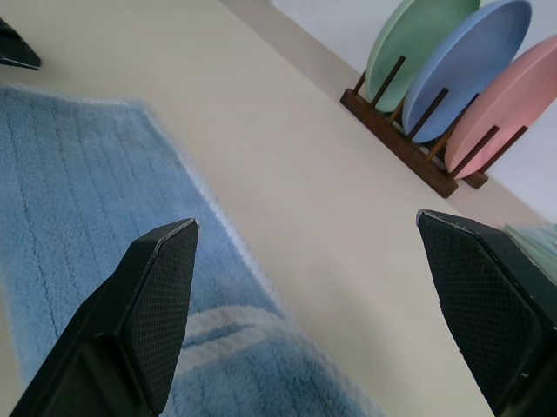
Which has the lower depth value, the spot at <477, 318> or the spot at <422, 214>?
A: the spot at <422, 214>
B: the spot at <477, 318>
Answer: B: the spot at <477, 318>
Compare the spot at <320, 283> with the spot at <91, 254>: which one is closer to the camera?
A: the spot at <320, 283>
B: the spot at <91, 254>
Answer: B: the spot at <91, 254>
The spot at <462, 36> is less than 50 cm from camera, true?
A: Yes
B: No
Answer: A: Yes
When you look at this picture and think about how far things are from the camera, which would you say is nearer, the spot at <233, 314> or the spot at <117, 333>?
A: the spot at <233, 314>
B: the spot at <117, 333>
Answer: B: the spot at <117, 333>
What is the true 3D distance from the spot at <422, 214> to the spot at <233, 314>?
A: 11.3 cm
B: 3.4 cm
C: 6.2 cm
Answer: A: 11.3 cm
